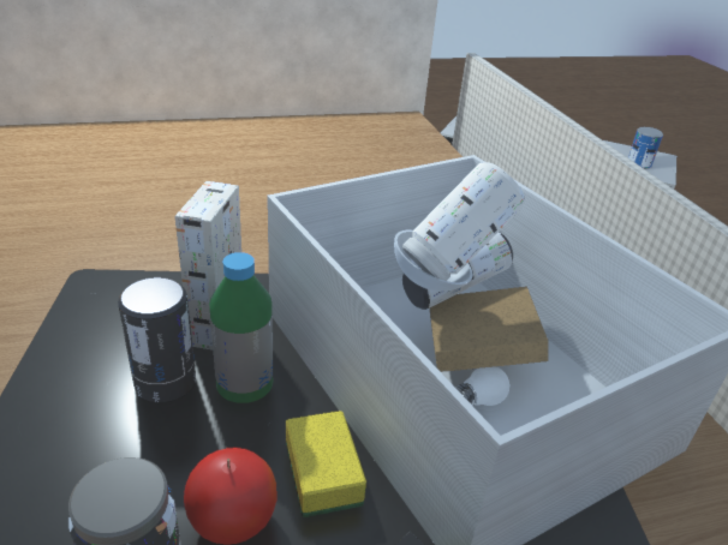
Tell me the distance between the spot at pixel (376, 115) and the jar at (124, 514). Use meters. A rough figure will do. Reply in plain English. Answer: The vector from the spot at pixel (376, 115) to the jar at (124, 514) has a length of 1.13 metres.
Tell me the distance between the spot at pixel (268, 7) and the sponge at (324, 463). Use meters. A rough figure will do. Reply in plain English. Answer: The vector from the spot at pixel (268, 7) to the sponge at (324, 463) has a length of 0.99 metres.
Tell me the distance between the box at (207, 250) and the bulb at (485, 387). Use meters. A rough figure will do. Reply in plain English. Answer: The vector from the box at (207, 250) to the bulb at (485, 387) has a length of 0.33 metres.
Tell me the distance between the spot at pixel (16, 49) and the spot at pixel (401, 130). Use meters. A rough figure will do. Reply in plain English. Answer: The vector from the spot at pixel (16, 49) to the spot at pixel (401, 130) has a length of 0.77 metres.
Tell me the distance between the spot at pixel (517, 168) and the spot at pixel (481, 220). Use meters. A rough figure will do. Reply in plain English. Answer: The vector from the spot at pixel (517, 168) to the spot at pixel (481, 220) has a length of 0.68 metres.
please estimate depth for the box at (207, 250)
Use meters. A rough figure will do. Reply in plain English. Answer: Looking through the camera, the box at (207, 250) is about 0.66 metres away.
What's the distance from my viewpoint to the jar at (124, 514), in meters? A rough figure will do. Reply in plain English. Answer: The depth of the jar at (124, 514) is 0.44 metres.
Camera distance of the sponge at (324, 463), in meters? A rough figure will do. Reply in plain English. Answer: The image puts the sponge at (324, 463) at a depth of 0.57 metres.
